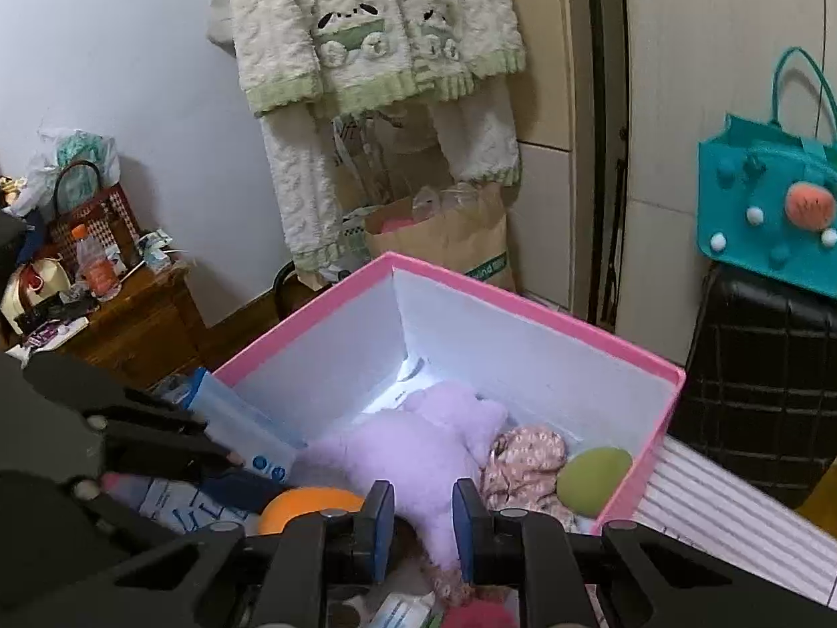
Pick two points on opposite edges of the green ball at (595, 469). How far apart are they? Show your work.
Physical span ≈ 4.1 cm
Opposite edges: (568, 507), (612, 447)
Span in pixels = √((612 − 568)² + (507 − 447)²) = 74 px
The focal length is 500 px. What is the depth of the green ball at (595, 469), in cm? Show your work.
Depth = focal length × physical span ÷ span in pixels = 500 × 4.1 ÷ 74 = 27.7 cm
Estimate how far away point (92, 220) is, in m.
0.921
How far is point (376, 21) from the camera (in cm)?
66.3
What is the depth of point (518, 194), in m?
1.173
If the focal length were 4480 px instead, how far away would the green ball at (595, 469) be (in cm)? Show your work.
Depth = focal length × physical span ÷ span in pixels = 4480 × 4.1 ÷ 74 = 248.2 cm
